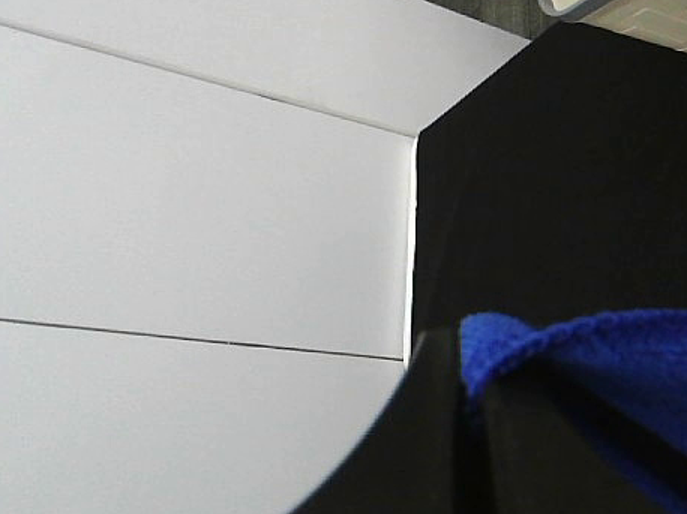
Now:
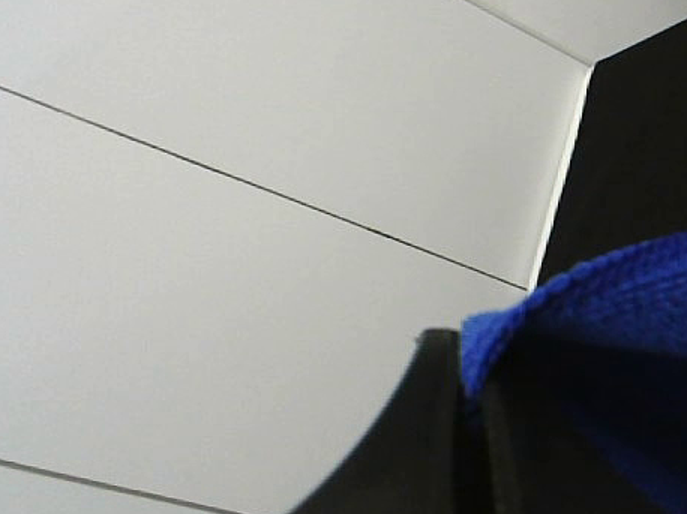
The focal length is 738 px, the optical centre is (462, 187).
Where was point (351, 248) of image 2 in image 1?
[220, 365]
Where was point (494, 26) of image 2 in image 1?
[316, 119]
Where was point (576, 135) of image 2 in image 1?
[415, 204]
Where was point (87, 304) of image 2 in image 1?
out of view
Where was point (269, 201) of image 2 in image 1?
[122, 341]
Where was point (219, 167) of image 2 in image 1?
[61, 319]
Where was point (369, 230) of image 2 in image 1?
[239, 344]
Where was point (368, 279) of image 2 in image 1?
[244, 392]
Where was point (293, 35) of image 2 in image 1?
[114, 169]
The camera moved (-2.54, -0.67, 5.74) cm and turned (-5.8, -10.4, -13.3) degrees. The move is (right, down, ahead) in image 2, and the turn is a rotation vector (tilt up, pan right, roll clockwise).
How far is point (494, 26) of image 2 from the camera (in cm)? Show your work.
Match in image 1: (316, 119)
Lens distortion: small
With the camera's turn undone = (316, 119) rotated by (5.8, 10.4, 13.3) degrees = (478, 28)
Shift in x = 478 - 494 = -16 px
Pixels from centre = 478 - 462 = 16 px
Depth = (focal length * move right - pixels from centre * move ahead) / shift = (738 * (-2.54) - 16 * 5.74) / (-16) = (-1874.52 - 91.84) / (-16) = -1966.36 / (-16) = 122.9 cm
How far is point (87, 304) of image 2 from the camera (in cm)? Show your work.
Match in image 1: out of view, so can't triangulate
Depth: about 95.1 cm
